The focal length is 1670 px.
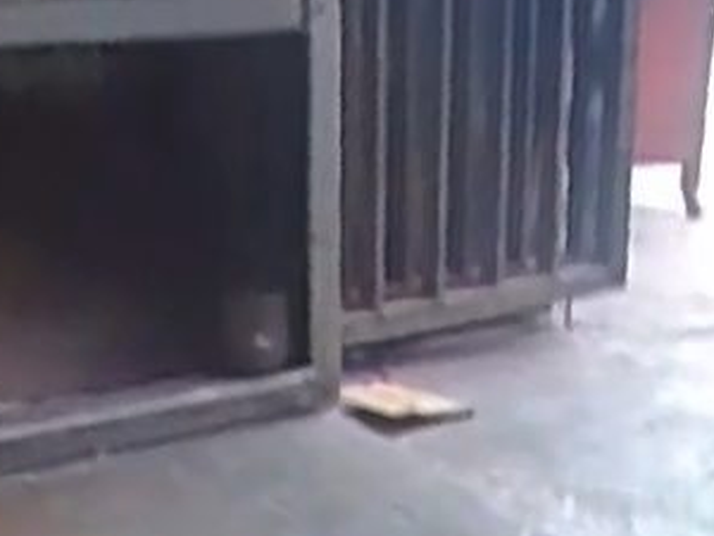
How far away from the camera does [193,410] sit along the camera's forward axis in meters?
1.444

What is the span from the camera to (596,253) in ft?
7.054

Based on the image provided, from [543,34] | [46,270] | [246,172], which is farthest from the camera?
[543,34]

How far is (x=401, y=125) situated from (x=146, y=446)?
711mm

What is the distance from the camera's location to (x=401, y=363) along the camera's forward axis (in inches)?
85.49

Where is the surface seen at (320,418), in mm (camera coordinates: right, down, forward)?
(-33, 136, 1516)

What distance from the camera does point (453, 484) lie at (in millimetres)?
1374

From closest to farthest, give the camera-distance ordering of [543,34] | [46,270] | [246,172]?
1. [246,172]
2. [46,270]
3. [543,34]

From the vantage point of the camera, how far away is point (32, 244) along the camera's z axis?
159.4 cm

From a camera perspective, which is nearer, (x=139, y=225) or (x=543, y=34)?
(x=139, y=225)

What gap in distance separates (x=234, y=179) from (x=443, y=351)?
2.484 ft

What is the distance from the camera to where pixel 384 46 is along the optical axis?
1.884 m

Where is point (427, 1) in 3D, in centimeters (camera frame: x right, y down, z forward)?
(7.7, -29.0, 183.6)

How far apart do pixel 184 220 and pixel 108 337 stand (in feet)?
0.521

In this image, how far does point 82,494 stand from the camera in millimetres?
1350

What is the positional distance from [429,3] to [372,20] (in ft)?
0.215

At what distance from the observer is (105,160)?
1.507 m

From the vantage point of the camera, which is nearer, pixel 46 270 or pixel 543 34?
pixel 46 270

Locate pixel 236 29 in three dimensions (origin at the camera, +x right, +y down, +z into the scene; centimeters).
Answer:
(-9.4, -18.7, 133.3)

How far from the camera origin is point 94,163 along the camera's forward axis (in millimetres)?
1515

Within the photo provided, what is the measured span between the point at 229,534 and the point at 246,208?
302 mm

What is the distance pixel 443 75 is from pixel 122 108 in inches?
22.24
